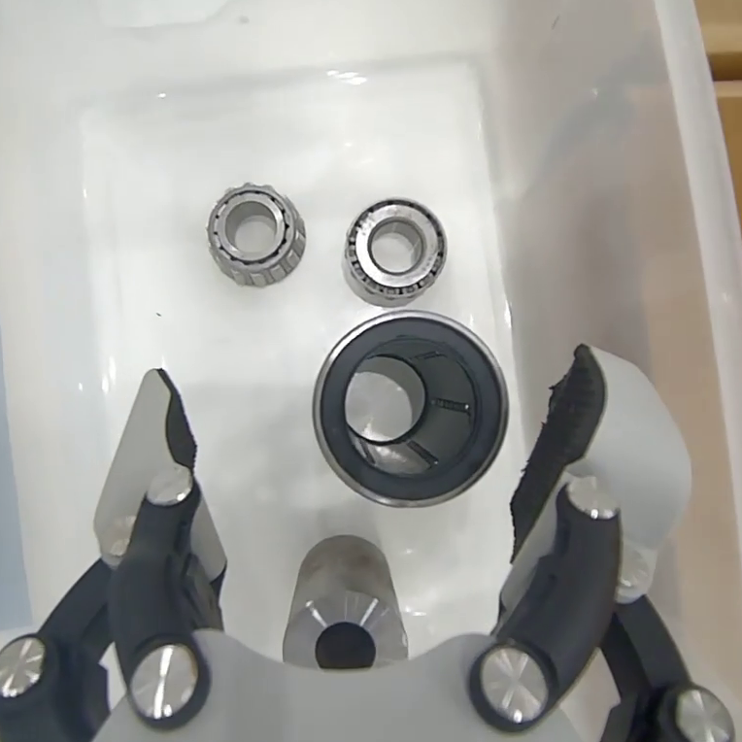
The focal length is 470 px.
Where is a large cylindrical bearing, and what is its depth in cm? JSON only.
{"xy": [256, 234], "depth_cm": 18.3}
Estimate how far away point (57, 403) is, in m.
0.185
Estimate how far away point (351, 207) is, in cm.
19.0
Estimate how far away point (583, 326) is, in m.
0.151
